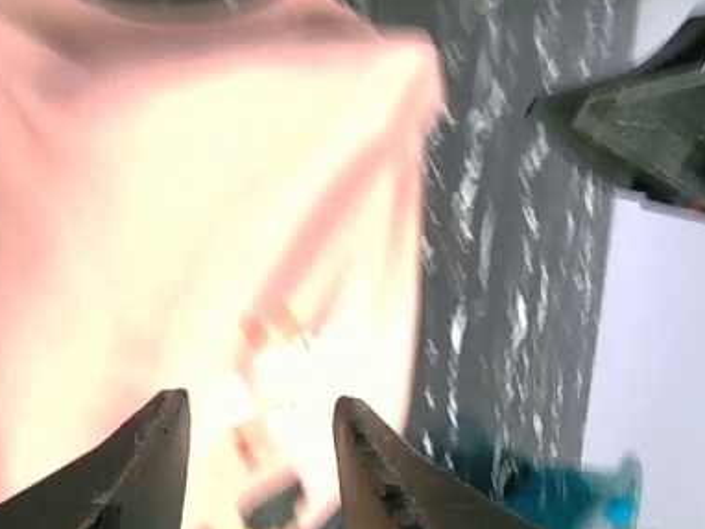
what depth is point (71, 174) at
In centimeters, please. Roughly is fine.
20 cm

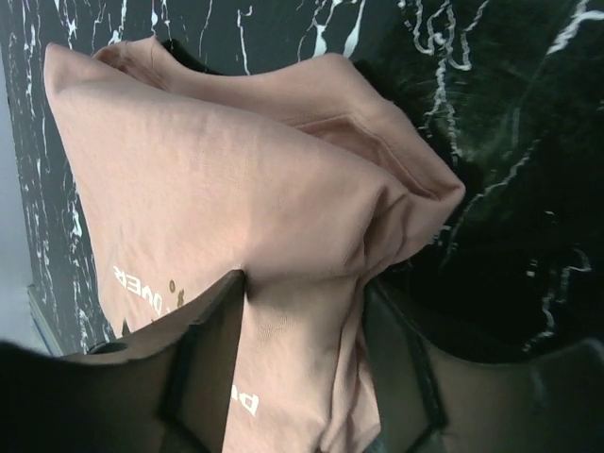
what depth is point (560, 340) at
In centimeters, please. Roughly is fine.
11 cm

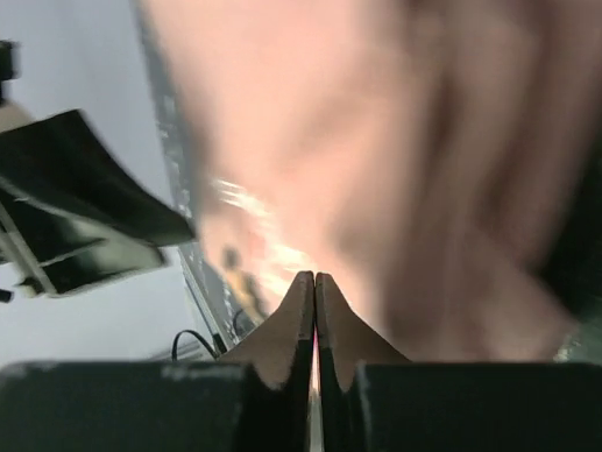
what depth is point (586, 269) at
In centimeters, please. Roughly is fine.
11 cm

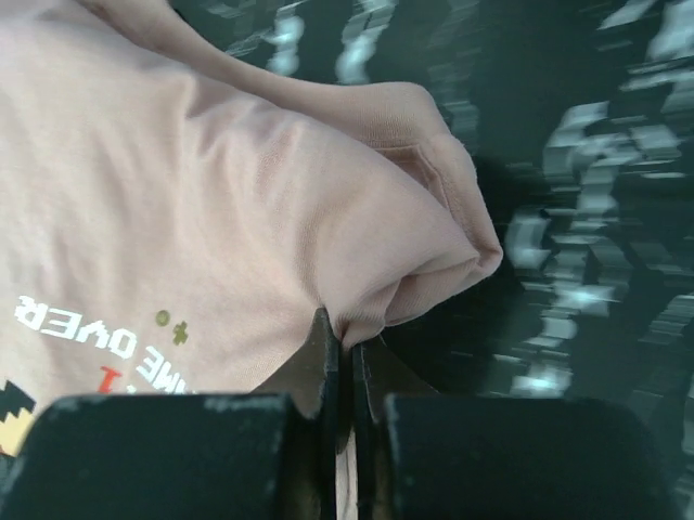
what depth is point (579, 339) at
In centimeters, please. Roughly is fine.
21 cm

